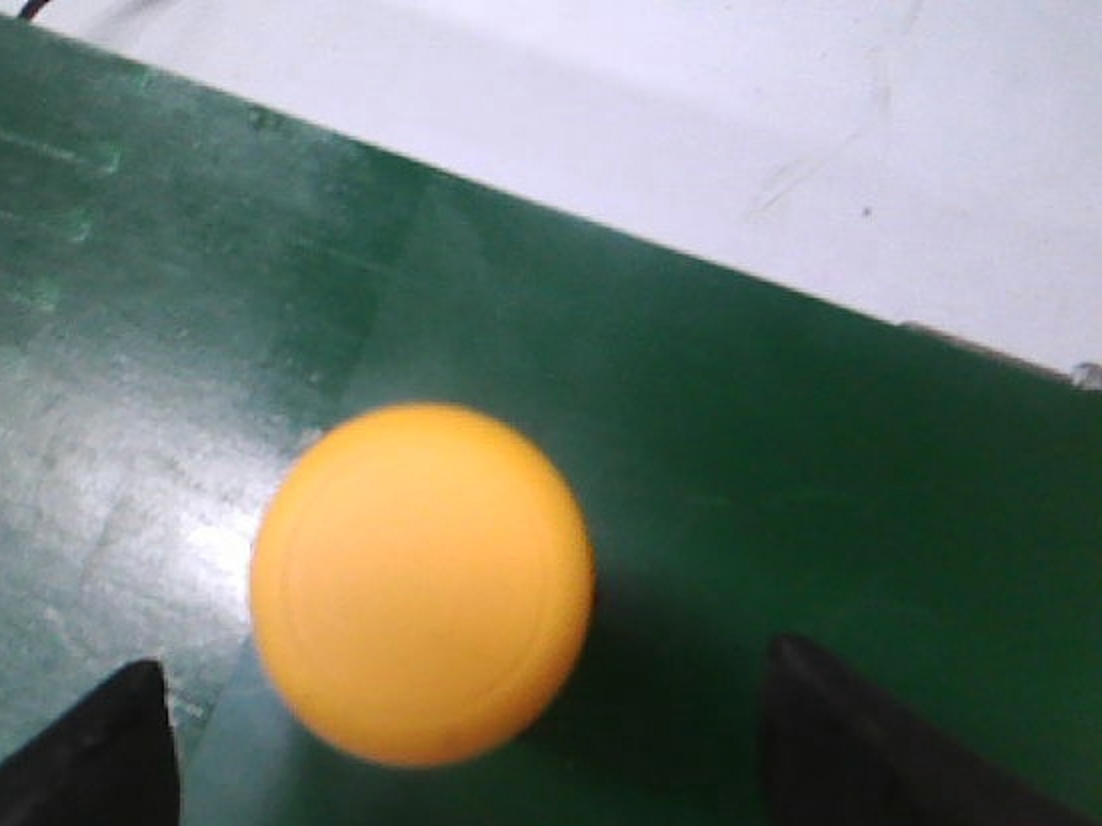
The width across the yellow mushroom-head push button at (419,571) works out to 4 cm.
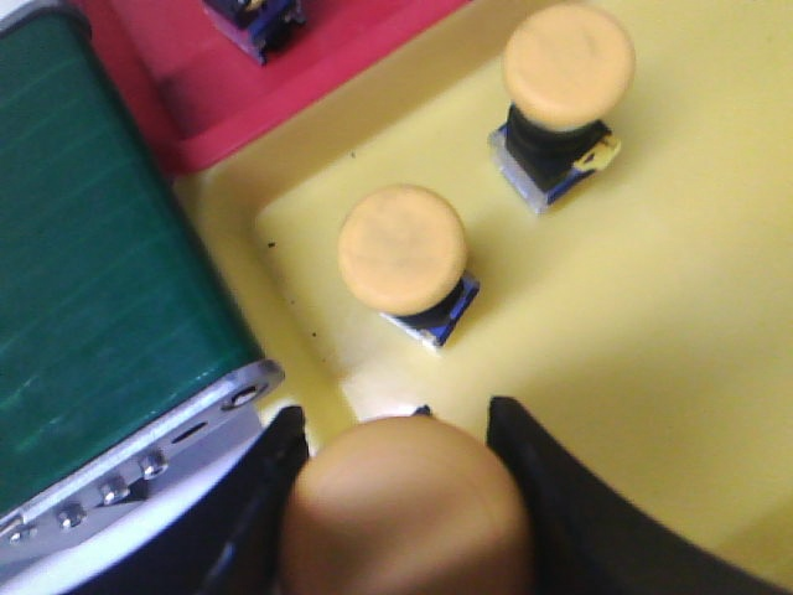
The width across the yellow button at (403,253) works out to 4 cm.
